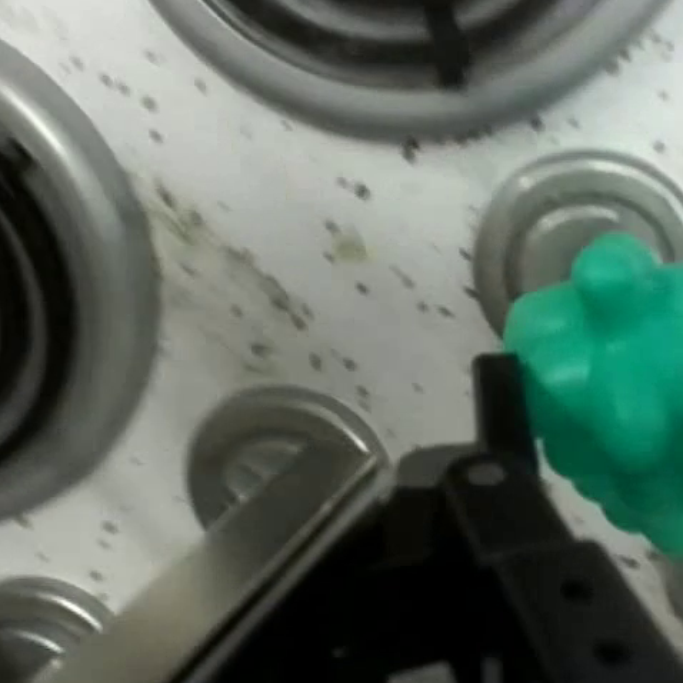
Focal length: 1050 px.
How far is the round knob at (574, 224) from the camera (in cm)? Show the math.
Real size ~ 4.8 cm
Edges: (474, 258), (678, 190)
Size in pixels = sqrt((678 - 474)**2 + (258 - 190)**2) = 215 px
Distance from the camera = focal length * real size / size in pixels = 1050 * 4.8 / 215 = 23.4 cm
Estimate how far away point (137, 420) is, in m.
0.27
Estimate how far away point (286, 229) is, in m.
0.24
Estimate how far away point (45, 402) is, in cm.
25.8
